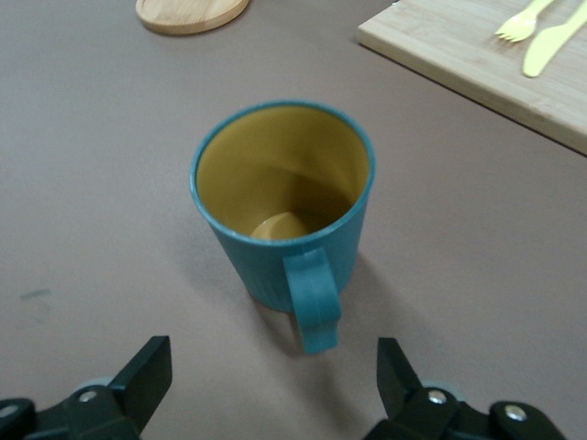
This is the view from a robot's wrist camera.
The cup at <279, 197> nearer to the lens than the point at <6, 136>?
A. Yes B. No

A. Yes

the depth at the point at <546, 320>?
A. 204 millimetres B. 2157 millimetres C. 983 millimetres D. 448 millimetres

A. 204 millimetres

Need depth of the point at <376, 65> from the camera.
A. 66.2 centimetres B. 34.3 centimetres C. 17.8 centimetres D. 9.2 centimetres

B. 34.3 centimetres

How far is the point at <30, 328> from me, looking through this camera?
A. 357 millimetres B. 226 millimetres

B. 226 millimetres

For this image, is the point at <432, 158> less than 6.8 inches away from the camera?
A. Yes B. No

B. No

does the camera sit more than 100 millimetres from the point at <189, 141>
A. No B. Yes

B. Yes

